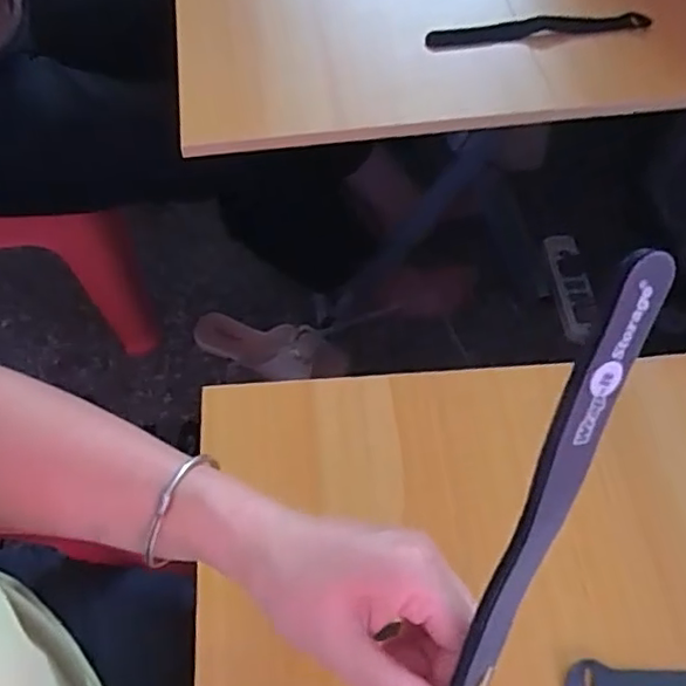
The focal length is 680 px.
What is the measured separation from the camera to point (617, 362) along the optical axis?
0.735ft

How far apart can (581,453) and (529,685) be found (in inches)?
7.24

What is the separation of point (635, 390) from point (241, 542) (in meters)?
0.278

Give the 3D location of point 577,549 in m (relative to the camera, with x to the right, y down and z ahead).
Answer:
(0.132, 0.116, 0.389)

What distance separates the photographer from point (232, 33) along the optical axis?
60.2 centimetres

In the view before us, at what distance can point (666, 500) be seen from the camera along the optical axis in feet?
1.353

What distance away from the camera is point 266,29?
0.607m

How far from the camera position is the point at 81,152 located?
0.726 metres

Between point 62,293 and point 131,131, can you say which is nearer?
point 131,131

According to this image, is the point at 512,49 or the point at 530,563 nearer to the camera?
the point at 530,563

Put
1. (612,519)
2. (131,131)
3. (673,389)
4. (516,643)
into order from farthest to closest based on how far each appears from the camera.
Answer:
(131,131) > (673,389) > (612,519) > (516,643)

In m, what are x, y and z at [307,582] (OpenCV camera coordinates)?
(-0.015, 0.098, 0.279)

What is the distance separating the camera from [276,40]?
60.0 cm

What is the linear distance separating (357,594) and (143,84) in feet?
2.177

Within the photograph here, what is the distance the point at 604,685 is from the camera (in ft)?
1.177

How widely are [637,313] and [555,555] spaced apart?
0.687ft

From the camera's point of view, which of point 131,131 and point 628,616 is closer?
point 628,616

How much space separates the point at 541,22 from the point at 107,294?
65.7 centimetres

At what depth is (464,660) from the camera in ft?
0.846

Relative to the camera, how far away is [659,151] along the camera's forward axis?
112.4 centimetres

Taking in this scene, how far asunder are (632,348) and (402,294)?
77.8 centimetres

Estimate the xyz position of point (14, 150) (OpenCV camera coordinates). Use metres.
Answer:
(-0.352, -0.206, 0.716)

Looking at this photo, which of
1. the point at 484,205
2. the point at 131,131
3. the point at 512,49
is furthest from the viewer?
the point at 484,205
